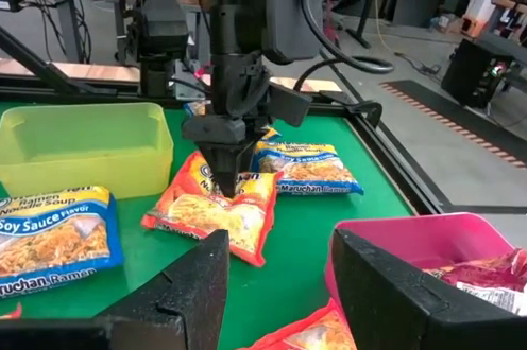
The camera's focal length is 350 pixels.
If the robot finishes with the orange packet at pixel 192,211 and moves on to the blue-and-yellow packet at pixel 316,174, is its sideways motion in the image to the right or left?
right

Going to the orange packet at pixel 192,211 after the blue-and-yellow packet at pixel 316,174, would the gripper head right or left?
left

